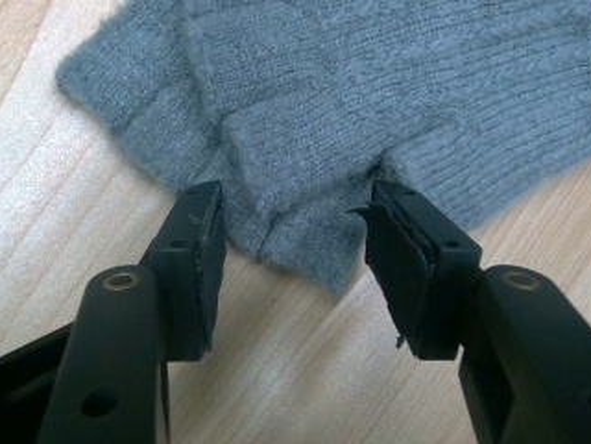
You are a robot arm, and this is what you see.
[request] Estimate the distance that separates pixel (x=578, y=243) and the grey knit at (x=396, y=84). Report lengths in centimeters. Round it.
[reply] 8 centimeters
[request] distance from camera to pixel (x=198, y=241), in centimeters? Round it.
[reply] 8 centimeters
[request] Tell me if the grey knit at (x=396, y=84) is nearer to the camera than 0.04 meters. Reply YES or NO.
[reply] NO
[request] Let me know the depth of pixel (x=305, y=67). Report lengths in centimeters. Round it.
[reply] 11 centimeters
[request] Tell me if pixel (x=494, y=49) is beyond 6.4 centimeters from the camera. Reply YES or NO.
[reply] YES
